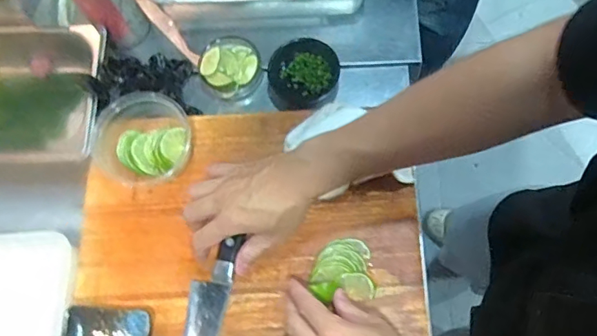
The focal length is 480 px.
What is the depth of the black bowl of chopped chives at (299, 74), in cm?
61.8
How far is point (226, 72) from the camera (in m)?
0.615
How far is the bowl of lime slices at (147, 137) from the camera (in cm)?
54.6
